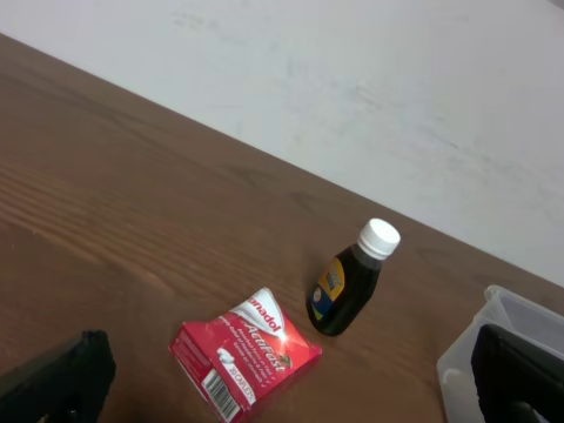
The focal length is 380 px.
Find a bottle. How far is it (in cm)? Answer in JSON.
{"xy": [344, 288], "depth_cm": 32.2}
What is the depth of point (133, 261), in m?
0.33
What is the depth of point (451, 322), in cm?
44.9
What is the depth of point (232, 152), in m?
0.56
